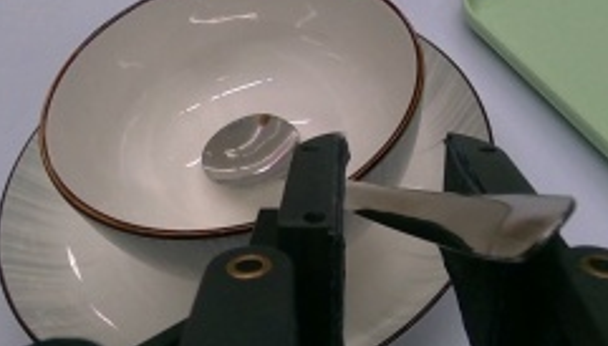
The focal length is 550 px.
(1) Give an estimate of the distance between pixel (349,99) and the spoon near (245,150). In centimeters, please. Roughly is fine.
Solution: Around 4 centimetres, point to point.
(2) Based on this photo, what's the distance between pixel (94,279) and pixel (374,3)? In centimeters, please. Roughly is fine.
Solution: Roughly 13 centimetres in a straight line.
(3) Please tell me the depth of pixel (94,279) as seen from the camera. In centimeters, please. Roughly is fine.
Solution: That's 20 centimetres.
